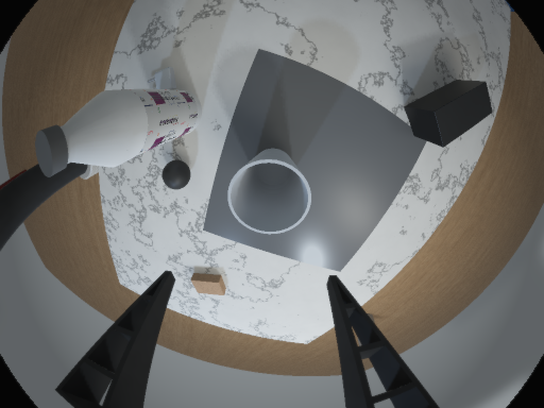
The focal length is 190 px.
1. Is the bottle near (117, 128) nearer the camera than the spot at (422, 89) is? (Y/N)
Y
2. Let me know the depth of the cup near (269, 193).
~25.4 centimeters
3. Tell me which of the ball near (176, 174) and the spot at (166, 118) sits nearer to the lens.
the spot at (166, 118)
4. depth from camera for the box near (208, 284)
~36.8 centimeters
